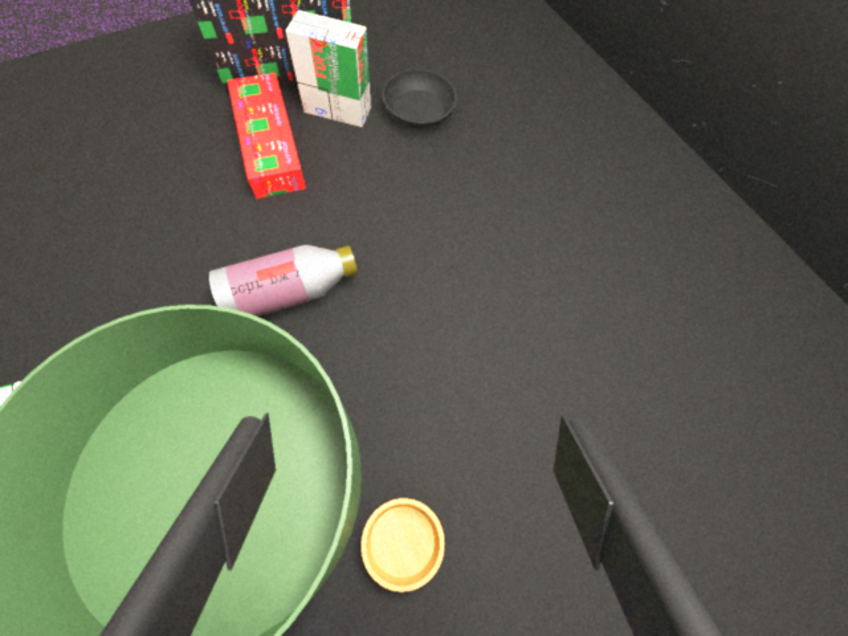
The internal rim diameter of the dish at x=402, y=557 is 2 in.
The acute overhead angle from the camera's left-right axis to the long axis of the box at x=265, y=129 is 72°.
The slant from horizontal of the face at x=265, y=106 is 0°.
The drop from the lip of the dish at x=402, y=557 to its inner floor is 1 in.
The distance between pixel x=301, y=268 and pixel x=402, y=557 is 11 in.
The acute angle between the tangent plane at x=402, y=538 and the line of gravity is 90°.
